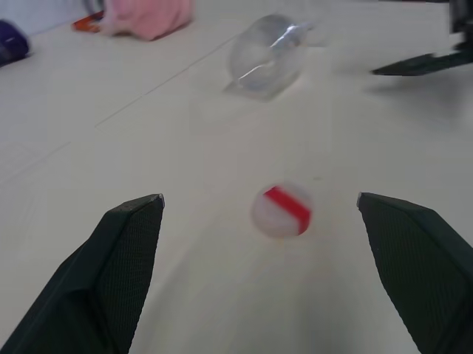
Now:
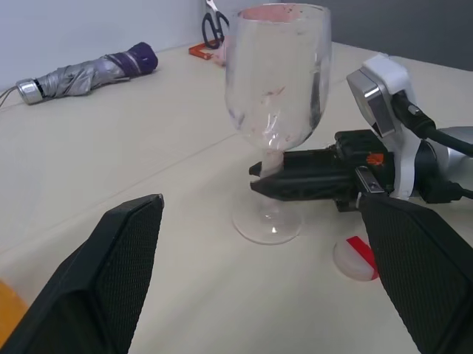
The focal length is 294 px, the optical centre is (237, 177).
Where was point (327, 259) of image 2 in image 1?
[251, 219]
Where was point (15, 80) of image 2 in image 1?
out of view
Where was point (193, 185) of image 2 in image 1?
[79, 173]
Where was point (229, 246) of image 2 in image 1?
hidden
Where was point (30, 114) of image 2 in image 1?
out of view
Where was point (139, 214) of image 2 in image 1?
on the gripper
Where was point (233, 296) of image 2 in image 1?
hidden
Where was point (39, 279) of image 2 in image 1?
out of view
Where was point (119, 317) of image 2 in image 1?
on the gripper
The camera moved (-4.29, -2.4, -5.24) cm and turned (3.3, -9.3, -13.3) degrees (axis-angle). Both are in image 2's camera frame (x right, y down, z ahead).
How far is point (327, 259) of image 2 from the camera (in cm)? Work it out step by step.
Same point in image 1: (251, 219)
Lens distortion: small
Without the rotation = (251, 219) rotated by (-3.3, 9.3, 13.3) degrees = (287, 245)
Disparity in x = 287 - 327 = -40 px
Pixels from centre = 287 - 237 = 50 px
Depth = (focal length * move right - pixels from centre * move ahead) / disparity = (294 * (-4.29) - 50 * (-5.24)) / (-40) = (-1261.26 - (-262)) / (-40) = -999.26 / (-40) = 25.0 cm
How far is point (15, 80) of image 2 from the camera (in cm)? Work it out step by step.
Same point in image 1: out of view, so can't triangulate
Depth ≈ 52.0 cm
